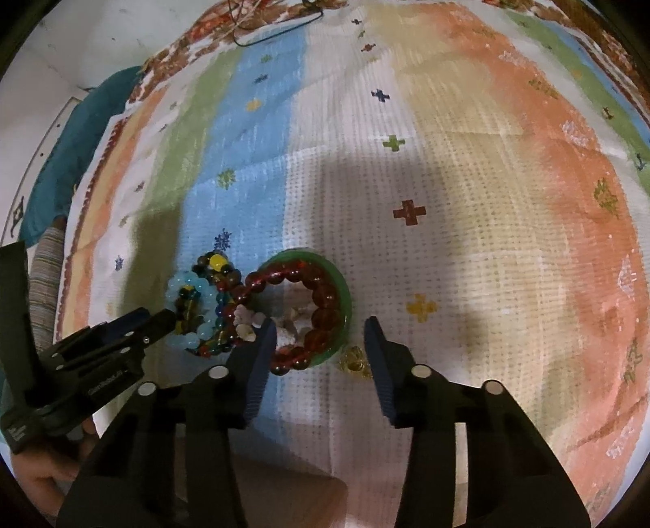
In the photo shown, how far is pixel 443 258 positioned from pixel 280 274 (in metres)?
0.097

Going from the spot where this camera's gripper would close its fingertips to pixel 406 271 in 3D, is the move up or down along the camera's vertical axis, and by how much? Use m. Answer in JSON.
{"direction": "up", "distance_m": 0.033}

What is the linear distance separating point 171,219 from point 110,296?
14.0 centimetres

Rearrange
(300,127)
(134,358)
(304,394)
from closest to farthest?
1. (134,358)
2. (304,394)
3. (300,127)

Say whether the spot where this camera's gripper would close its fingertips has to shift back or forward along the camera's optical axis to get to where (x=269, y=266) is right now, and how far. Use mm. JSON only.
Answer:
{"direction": "forward", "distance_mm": 27}

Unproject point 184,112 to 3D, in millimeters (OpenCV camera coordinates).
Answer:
(-218, -238, 291)

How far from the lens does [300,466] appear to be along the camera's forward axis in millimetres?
124

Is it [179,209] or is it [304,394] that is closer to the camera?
[304,394]

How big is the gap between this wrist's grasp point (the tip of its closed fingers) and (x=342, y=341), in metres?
0.013

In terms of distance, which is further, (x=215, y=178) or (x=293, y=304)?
(x=215, y=178)

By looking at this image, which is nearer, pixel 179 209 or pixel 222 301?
pixel 222 301

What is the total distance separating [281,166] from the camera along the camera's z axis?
7.31 inches

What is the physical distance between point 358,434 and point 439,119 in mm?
224

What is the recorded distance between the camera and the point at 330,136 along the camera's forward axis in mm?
178

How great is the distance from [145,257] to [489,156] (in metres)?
0.327

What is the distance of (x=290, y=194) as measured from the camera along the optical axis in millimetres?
176

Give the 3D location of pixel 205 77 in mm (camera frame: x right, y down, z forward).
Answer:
(-211, -334, 314)

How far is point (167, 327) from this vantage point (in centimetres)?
16.1

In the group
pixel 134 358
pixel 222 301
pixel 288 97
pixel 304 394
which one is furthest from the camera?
pixel 288 97

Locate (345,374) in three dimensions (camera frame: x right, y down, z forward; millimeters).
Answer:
(12, 62, 132)

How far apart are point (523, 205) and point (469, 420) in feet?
0.447

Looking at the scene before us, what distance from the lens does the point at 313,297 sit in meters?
0.140

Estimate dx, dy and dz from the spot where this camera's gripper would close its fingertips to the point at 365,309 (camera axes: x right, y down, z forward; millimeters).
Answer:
(22, -12, 9)

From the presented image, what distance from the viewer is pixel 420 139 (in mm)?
155

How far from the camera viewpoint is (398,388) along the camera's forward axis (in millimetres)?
72

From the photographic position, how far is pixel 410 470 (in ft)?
0.137

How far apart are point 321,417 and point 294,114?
0.240 meters
